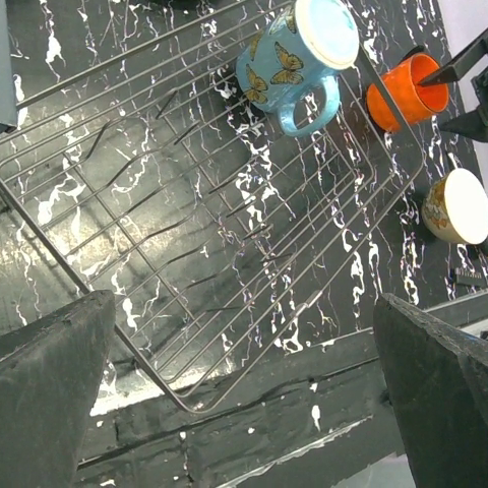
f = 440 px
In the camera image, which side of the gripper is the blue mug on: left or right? right
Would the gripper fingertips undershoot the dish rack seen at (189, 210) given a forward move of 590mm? no
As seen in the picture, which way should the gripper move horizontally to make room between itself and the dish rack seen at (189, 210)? right
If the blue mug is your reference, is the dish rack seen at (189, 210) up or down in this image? down
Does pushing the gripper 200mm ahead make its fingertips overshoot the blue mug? no
